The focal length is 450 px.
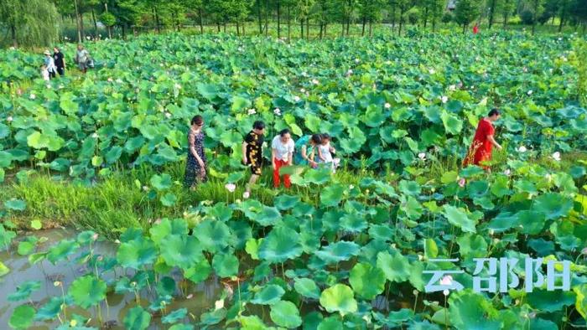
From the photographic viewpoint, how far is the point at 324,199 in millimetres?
4215

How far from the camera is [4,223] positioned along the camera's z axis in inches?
177

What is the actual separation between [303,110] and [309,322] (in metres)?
4.72

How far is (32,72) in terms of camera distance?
1168 centimetres

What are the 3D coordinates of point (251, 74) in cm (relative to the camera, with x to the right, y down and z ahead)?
(-104, -223, 1109)

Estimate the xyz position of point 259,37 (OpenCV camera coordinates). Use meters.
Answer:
(-1.59, -5.99, 21.23)

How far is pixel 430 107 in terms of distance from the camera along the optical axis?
6781mm

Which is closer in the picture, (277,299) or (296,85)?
(277,299)

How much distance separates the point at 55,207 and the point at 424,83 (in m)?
7.72

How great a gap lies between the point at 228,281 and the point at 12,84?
8.63 metres

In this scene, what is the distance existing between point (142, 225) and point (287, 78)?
23.8ft

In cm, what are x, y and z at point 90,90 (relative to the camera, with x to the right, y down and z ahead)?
(-366, -133, 816)

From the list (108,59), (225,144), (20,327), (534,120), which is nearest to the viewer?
(20,327)

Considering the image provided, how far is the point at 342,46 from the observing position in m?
18.1

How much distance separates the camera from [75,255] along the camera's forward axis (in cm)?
417

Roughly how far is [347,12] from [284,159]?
2401 centimetres

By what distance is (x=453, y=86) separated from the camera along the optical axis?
8031 mm

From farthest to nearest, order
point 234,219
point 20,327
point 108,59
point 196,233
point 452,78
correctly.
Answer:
1. point 108,59
2. point 452,78
3. point 234,219
4. point 196,233
5. point 20,327

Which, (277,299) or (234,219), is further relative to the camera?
(234,219)

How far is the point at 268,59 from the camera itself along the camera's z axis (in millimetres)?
12633

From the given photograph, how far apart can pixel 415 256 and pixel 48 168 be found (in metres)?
4.86

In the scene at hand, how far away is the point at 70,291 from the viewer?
3.09 meters

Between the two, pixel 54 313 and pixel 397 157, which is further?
pixel 397 157
